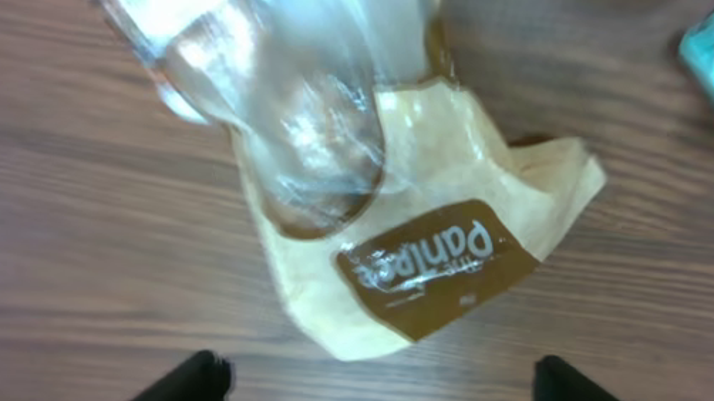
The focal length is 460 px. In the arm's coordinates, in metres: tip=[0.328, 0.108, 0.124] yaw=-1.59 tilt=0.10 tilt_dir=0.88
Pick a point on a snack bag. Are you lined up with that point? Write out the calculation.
Snack bag: at (411, 212)
Where the gripper would land: (408, 225)
Offset right in the image: about 0.001 m
Offset up in the image: about 0.005 m
Image right, in the arm's axes = (cos(yaw), sin(yaw)) = (cos(-1.59), sin(-1.59)) = (-0.019, -1.000)
Image up, in the arm's axes = (-sin(yaw), cos(yaw)) = (1.000, -0.019)
Move = offset right * image right + offset up * image up = 0.001 * (-0.019, -1.000) + 0.005 * (1.000, -0.019) = (0.005, -0.001) m
Target = tip + move = (0.328, 0.108) + (0.005, -0.001) = (0.333, 0.107) m
Distance to move = sqrt(0.005^2 + (-0.001)^2) = 0.005 m
Lined up (within 0.02 m)? 0.005 < 0.02, so yes
